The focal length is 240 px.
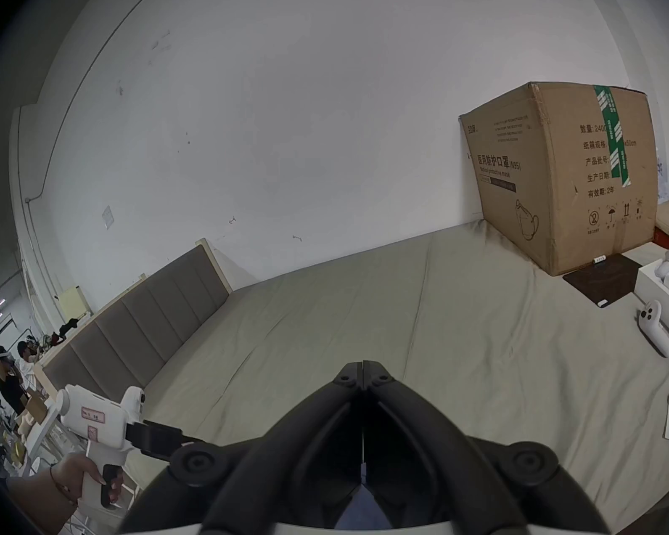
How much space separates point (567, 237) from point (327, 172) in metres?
0.975

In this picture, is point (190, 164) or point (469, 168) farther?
point (190, 164)

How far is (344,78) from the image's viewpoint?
849 millimetres

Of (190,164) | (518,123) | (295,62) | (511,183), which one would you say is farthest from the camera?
(190,164)

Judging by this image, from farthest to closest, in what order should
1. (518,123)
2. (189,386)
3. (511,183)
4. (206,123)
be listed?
1. (206,123)
2. (189,386)
3. (511,183)
4. (518,123)

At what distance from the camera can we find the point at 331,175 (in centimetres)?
106.0

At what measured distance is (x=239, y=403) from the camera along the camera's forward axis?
1.677 feet

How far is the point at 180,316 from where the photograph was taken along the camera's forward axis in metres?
1.041

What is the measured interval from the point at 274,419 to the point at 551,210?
31.56 inches

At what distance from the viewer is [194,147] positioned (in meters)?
1.118

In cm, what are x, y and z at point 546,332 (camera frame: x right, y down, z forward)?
(41.8, 13.3, 33.6)

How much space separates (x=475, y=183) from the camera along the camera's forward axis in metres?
0.926

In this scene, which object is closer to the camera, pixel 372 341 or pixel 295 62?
pixel 372 341

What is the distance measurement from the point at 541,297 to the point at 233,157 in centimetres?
139.9

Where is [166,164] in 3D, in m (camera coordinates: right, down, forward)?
(-1.084, -0.640, 1.192)

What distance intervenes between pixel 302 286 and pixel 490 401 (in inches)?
34.08

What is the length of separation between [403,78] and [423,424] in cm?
117.6

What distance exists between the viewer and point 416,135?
90.2cm

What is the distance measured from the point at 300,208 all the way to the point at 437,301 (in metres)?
0.815

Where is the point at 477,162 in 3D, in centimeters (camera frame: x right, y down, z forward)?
(60.0, -45.5, 83.3)

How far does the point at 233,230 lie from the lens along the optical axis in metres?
1.293

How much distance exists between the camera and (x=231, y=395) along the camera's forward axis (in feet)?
1.809

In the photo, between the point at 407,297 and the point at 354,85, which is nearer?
the point at 407,297
